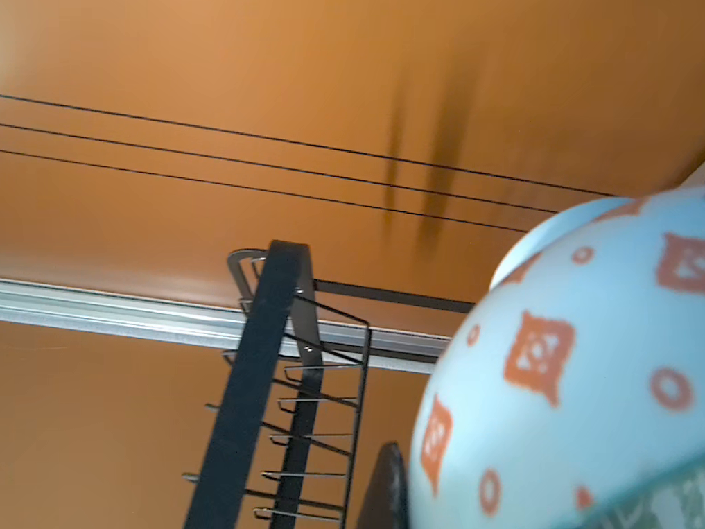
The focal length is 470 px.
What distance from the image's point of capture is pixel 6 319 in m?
0.75

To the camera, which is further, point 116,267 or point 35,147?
point 116,267

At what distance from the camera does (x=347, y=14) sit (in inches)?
9.78

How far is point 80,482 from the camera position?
2.227ft

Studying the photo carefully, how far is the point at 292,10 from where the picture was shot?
254mm

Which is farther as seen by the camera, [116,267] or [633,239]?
[116,267]

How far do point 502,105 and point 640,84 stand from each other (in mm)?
83

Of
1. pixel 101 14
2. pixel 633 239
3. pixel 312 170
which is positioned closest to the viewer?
pixel 633 239

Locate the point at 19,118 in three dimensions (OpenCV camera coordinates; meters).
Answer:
(-0.253, -0.109, 0.391)

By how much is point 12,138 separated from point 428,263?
379 mm

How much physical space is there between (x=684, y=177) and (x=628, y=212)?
32.3 cm

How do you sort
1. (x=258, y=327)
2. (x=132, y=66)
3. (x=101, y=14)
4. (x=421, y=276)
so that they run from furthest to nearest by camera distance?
(x=421, y=276)
(x=132, y=66)
(x=101, y=14)
(x=258, y=327)

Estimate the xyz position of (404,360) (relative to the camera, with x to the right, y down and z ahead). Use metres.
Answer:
(0.084, 0.130, 0.722)

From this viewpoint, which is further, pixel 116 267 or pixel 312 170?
pixel 116 267

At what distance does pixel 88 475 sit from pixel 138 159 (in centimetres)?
44.6

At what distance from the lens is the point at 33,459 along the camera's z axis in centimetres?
68.8

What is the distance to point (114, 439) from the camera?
69.6 cm

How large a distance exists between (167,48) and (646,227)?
0.31m

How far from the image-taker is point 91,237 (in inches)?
22.42

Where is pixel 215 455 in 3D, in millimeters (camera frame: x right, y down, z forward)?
(-48, 64, 193)

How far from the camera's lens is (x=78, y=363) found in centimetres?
73.3

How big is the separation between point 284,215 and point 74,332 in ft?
1.49

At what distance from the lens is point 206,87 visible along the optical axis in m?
0.32
